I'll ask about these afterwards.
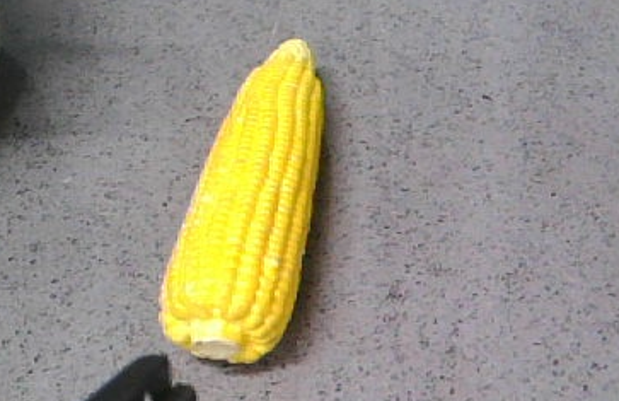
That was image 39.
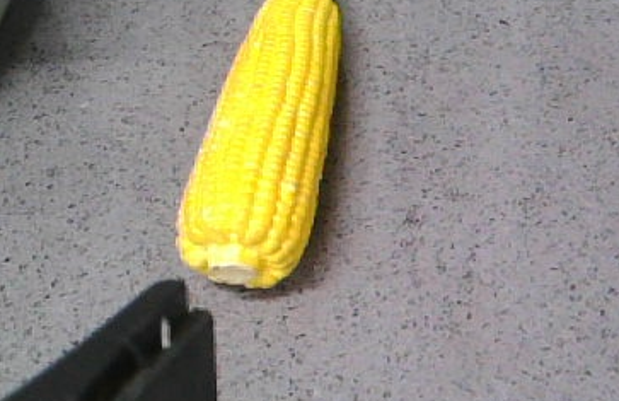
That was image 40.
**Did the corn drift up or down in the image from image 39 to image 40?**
Up.

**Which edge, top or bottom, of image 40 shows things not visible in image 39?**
Bottom.

